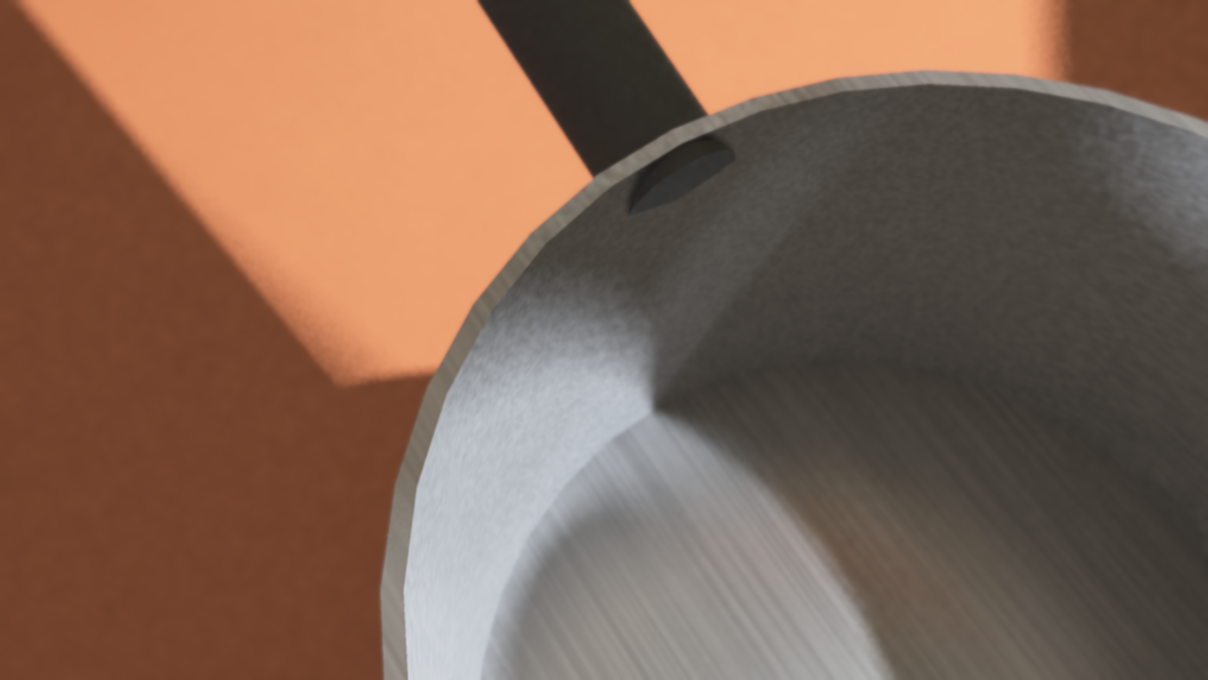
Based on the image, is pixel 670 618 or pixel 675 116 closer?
pixel 675 116

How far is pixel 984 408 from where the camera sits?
275 mm

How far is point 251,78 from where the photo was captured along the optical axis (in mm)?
322

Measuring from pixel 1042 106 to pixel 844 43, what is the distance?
0.134 meters

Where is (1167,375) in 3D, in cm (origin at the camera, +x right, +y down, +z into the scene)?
(11.0, 0.7, 24.2)

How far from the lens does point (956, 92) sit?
203mm

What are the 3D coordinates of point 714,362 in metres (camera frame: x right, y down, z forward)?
(0.024, 0.005, 0.269)

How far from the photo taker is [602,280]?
0.211 metres

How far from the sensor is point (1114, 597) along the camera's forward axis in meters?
0.255

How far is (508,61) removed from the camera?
0.326 meters

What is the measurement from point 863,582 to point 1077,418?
0.061 meters

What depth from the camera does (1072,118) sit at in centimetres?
20.5

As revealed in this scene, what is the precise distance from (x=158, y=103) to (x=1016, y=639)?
0.791ft

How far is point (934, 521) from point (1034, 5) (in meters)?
0.158

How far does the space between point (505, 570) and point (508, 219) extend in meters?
0.093

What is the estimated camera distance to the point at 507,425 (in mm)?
211

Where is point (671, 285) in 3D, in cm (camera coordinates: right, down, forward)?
(1.3, -1.0, 23.1)

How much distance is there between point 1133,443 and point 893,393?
50mm

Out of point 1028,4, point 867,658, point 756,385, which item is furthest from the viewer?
point 1028,4

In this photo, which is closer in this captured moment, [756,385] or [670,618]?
[670,618]

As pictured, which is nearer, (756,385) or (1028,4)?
(756,385)

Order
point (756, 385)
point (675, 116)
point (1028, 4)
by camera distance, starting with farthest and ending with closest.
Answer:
point (1028, 4)
point (756, 385)
point (675, 116)

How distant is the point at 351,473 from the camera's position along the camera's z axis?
269 millimetres
